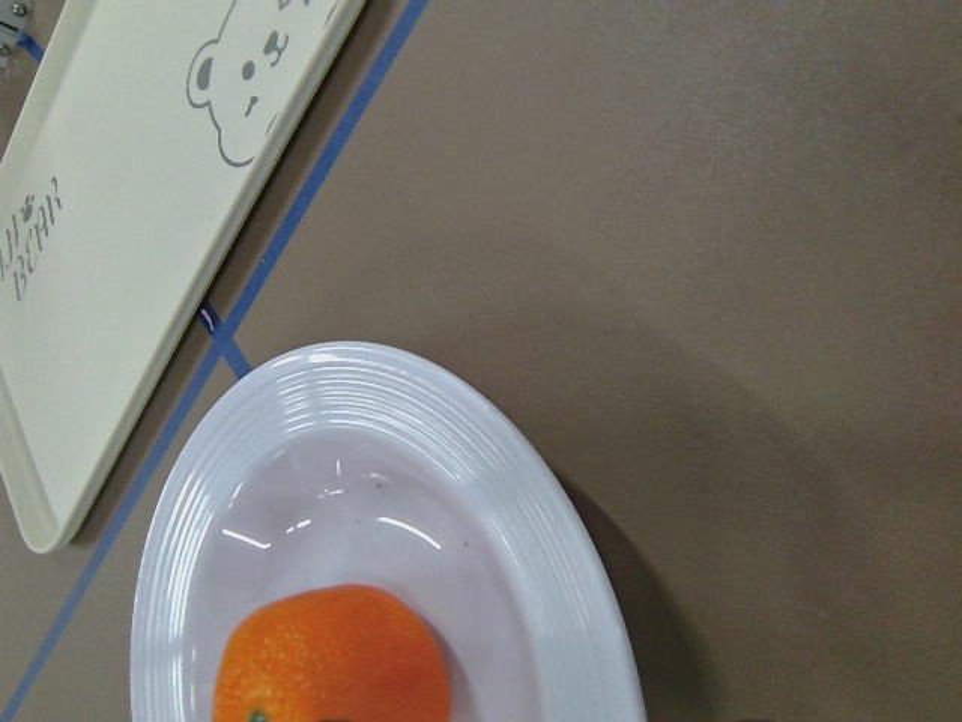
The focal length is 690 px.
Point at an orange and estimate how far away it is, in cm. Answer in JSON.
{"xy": [346, 653], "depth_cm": 19.4}
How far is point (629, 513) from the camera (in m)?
0.202
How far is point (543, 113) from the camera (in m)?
0.235
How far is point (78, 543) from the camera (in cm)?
38.7
